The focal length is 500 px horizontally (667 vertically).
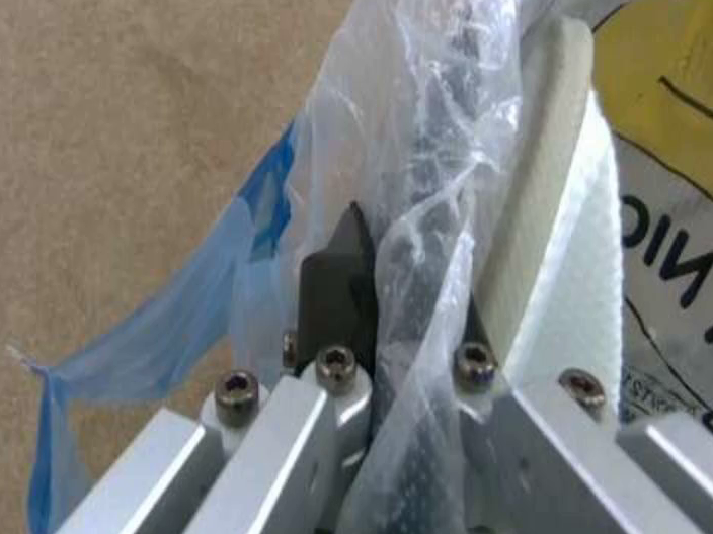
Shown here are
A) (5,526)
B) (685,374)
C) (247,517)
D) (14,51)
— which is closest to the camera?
(247,517)

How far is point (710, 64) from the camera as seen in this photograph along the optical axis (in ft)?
0.57

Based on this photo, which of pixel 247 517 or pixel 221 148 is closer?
pixel 247 517

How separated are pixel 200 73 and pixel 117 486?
430 millimetres

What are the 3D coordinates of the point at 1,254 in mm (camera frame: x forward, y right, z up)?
(355, -265, 7)

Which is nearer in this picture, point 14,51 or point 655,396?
point 655,396

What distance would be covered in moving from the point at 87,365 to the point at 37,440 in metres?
0.05

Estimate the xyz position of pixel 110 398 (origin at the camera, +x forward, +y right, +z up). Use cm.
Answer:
(35.6, -17.9, -7.3)

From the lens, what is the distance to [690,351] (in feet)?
0.71

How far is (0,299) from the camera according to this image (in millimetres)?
348

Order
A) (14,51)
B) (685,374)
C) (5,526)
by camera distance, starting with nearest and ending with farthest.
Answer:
(685,374) → (5,526) → (14,51)

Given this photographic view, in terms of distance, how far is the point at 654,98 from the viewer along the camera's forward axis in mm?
186

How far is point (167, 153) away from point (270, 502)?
15.65 inches

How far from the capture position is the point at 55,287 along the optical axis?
0.36m

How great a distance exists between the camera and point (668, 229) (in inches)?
8.13

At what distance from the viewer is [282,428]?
0.273 feet

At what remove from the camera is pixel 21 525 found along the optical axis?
320 millimetres

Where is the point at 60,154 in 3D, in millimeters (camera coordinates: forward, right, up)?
(390, -241, 69)

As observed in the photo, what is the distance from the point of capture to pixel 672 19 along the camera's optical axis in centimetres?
16.7

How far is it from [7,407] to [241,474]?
346mm

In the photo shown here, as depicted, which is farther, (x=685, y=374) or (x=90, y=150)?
(x=90, y=150)

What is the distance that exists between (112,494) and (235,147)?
400 millimetres

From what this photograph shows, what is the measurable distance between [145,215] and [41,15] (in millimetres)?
167
